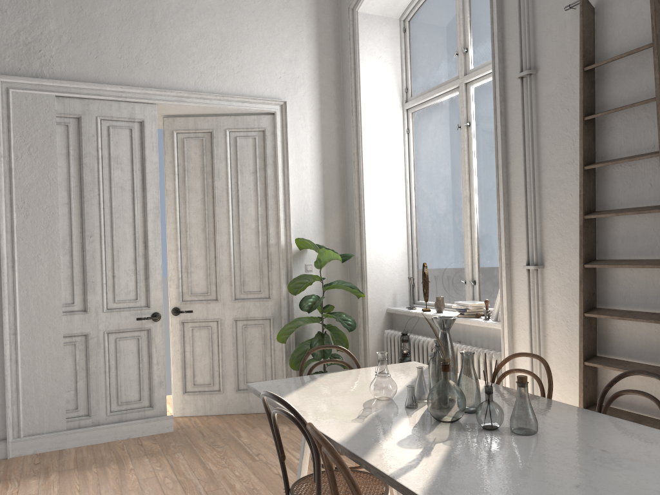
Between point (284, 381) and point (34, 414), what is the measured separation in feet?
8.22

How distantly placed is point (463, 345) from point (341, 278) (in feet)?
5.45

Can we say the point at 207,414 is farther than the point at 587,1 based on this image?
Yes

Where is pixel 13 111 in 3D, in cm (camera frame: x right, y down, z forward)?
(-246, -109, 444)

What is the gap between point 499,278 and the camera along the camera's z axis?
3705 mm

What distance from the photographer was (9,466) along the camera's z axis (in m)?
4.18

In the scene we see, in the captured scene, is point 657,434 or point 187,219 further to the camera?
point 187,219

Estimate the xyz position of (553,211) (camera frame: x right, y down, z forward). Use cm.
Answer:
(129, -24, 331)

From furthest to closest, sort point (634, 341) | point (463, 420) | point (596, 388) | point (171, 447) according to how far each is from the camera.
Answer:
point (171, 447)
point (596, 388)
point (634, 341)
point (463, 420)

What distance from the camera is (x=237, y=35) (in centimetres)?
522

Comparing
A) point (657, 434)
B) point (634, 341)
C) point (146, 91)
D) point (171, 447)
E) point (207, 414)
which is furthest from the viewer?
point (207, 414)

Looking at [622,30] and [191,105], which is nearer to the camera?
[622,30]

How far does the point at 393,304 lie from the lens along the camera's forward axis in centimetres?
546

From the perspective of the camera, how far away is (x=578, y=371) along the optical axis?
3.18 metres

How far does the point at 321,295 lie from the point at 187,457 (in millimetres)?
1965

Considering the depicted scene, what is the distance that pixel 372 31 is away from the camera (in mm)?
5407

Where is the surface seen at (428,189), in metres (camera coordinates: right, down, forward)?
(0.91, -0.58, 5.28)

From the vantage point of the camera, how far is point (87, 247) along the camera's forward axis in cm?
467

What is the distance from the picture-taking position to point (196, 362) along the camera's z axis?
5.36 meters

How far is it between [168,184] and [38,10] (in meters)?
1.71

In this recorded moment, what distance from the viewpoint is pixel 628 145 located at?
9.39 ft

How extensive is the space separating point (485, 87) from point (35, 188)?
3640 millimetres

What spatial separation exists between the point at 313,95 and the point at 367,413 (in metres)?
3.79
